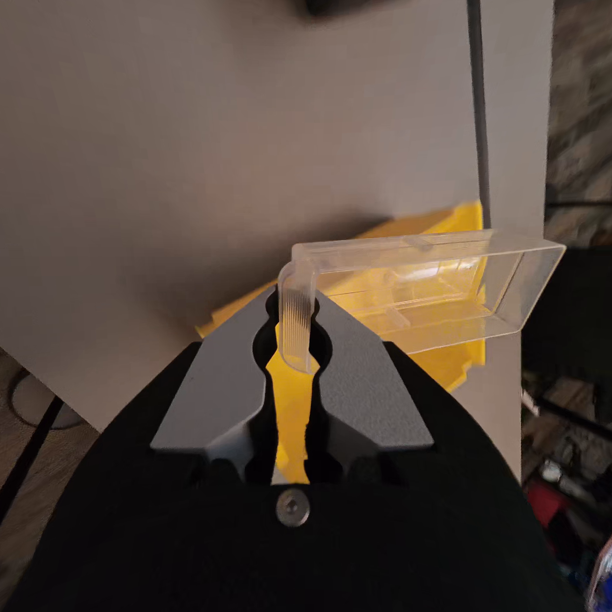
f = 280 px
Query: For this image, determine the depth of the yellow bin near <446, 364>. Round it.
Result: roughly 39 centimetres
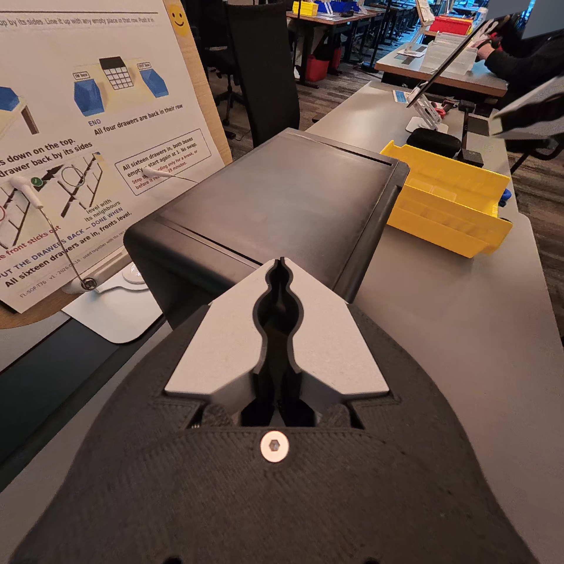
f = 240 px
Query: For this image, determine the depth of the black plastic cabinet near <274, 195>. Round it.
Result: roughly 21 centimetres
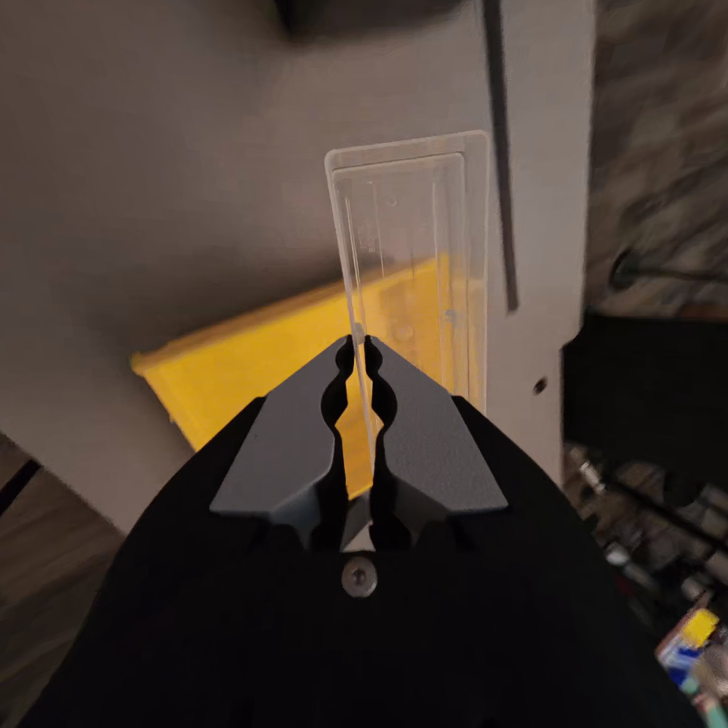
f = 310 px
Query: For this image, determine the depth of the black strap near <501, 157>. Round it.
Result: roughly 38 centimetres
